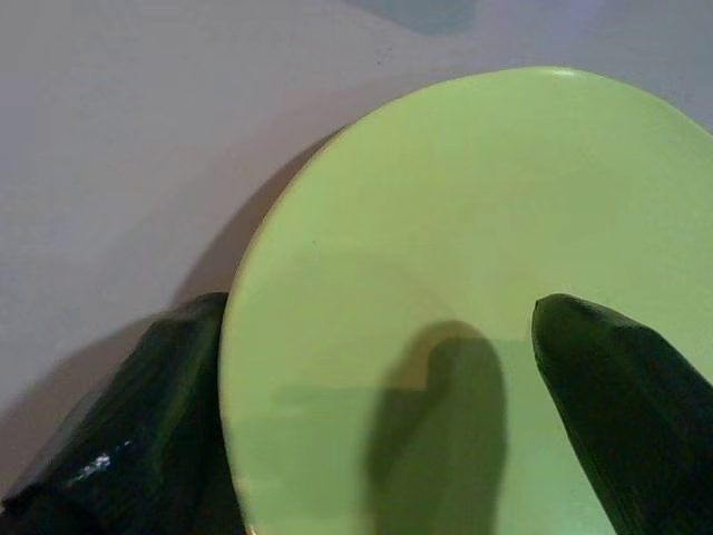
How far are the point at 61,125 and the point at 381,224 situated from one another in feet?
0.25

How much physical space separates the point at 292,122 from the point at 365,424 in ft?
0.26

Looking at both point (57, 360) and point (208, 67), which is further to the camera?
point (208, 67)

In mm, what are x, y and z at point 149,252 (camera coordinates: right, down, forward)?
(-47, -4, 102)

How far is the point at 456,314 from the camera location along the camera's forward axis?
0.11 m

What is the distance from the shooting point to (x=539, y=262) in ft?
0.39

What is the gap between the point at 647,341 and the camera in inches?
2.87

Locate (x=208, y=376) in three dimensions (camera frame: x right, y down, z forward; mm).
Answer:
(-25, 18, 76)

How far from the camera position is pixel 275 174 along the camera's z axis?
11.7cm

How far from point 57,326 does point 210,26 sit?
0.09 meters

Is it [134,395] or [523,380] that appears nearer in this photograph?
[134,395]

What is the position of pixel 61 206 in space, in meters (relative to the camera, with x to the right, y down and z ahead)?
(-0.065, -0.014, 0.099)

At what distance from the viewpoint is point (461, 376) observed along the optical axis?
4.03 inches

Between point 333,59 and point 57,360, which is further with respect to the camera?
point 333,59

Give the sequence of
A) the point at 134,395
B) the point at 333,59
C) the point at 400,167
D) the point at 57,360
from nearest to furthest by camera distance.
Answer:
the point at 134,395
the point at 57,360
the point at 400,167
the point at 333,59

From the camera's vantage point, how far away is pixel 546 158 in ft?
0.41

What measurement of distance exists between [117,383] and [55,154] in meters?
0.07

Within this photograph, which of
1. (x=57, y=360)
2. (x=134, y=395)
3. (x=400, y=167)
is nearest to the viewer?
(x=134, y=395)

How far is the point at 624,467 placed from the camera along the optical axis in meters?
0.07

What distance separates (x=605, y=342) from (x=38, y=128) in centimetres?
12.6

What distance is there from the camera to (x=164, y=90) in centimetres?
11.5

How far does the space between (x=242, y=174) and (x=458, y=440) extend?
3.17 inches

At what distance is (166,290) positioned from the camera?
3.97 inches
